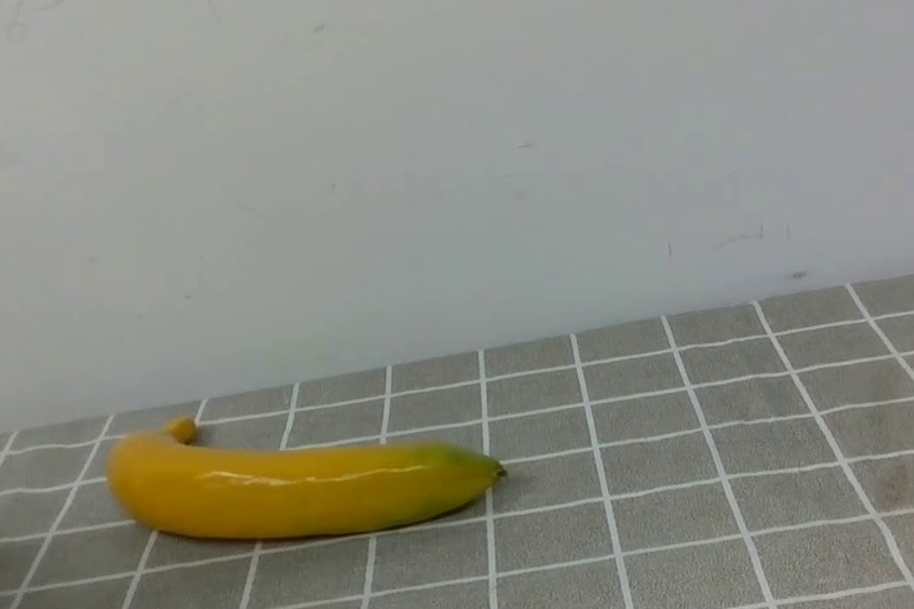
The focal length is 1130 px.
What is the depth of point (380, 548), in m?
0.451
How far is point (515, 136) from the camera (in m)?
0.529
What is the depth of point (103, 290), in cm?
56.2
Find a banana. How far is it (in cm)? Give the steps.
Position in the image: (292, 487)
Opposite edges: (107, 471), (472, 503)
Apparent span = sqrt((472 - 107)^2 + (503 - 471)^2) = 366 px
Real span ≈ 15.9 cm
Depth = focal length * real span / apparent span = 1130 * 15.9 / 366 = 49.1 cm
